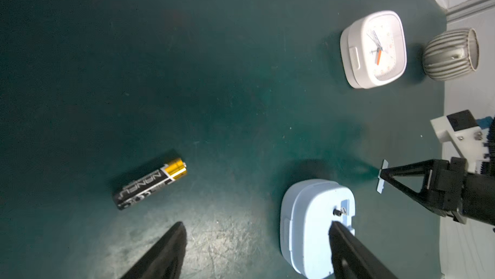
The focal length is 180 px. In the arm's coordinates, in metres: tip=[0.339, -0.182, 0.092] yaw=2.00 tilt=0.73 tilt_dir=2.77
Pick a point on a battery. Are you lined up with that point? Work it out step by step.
Battery: at (149, 184)
Spot straight below the gripper: (209, 194)
Gap right in the image ≈ -0.047 m
Gap up in the image ≈ 0.017 m
Image right, in the arm's axes = (cos(yaw), sin(yaw)) = (cos(2.00), sin(2.00)) = (-0.416, 0.909)
Image up, in the arm's axes = (-sin(yaw), cos(yaw)) = (-0.909, -0.416)
Move = gap right × image right + gap up × image up = -0.047 × (-0.416, 0.909) + 0.017 × (-0.909, -0.416) = (0.004, -0.050) m
New position = tip + move = (0.339, -0.182) + (0.004, -0.050) = (0.343, -0.232) m
Length of the move = √(0.004² + (-0.050)²) = 0.050 m
Lined up (within 0.02 m)? 0.050 ≥ 0.02, so no
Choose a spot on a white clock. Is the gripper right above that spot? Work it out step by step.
White clock: at (372, 46)
Spot straight below the gripper: (209, 194)
Gap right in the image ≈ 0.204 m
Gap up in the image ≈ 0.159 m
Image right, in the arm's axes = (cos(yaw), sin(yaw)) = (cos(2.00), sin(2.00)) = (-0.416, 0.909)
Image up, in the arm's axes = (-sin(yaw), cos(yaw)) = (-0.909, -0.416)
Move = gap right × image right + gap up × image up = 0.204 × (-0.416, 0.909) + 0.159 × (-0.909, -0.416) = (-0.229, 0.119) m
New position = tip + move = (0.339, -0.182) + (-0.229, 0.119) = (0.110, -0.063) m
Length of the move = √((-0.229)² + 0.119²) = 0.258 m
Lined up (within 0.02 m)? 0.258 ≥ 0.02, so no
